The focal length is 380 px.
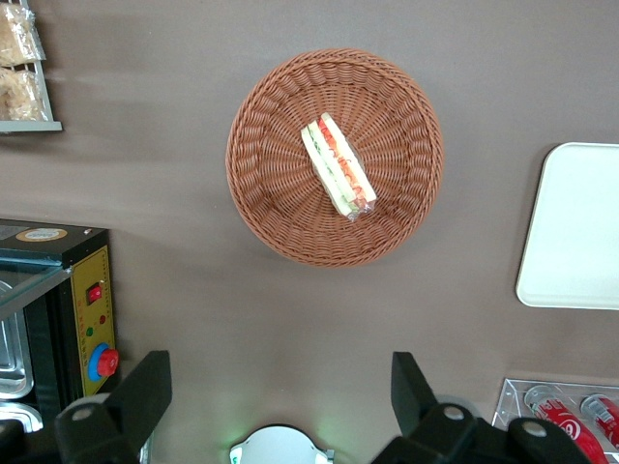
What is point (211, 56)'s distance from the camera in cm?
51.9

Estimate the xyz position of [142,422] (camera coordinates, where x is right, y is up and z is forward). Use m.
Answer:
(-0.056, -0.062, 0.124)

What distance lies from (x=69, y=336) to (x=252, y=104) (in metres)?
0.406

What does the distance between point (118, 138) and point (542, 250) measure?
679 millimetres

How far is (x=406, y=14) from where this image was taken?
0.501 m

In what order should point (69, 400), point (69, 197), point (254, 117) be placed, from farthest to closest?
point (69, 197) > point (69, 400) > point (254, 117)

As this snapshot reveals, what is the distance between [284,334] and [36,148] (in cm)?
48.5

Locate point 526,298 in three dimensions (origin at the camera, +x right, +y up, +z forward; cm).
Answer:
(35.6, -10.1, 61.9)

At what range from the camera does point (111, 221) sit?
0.594 meters

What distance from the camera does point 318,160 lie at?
1.593 feet

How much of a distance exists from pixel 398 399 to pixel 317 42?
0.499 metres

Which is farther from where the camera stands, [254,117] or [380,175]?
[380,175]

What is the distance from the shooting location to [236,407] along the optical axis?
700 mm

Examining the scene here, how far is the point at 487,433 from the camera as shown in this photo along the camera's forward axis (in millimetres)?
102

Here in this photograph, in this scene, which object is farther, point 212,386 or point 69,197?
point 212,386

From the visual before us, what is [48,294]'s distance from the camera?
1.586 ft

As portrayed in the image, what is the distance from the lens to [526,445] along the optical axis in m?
0.090

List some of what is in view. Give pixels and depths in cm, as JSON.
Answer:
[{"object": "single sandwich", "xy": [338, 167], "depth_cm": 46.8}]
